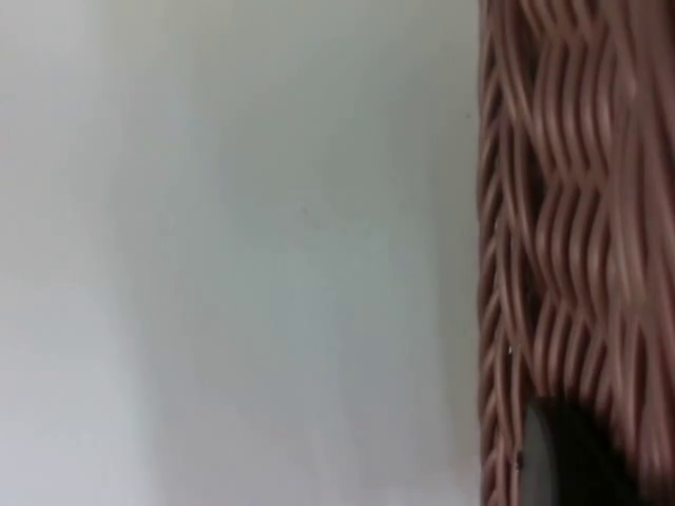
I wonder if the surface at [272, 454] is further away from the camera than the surface at [88, 193]. Answer yes or no. yes
Is the camera closer to the surface at [223, 374] than to the surface at [547, 453]? Answer yes or no. no
I want to know how far the surface at [457, 21] is from the camera. Answer in m. Round it. 0.23 meters
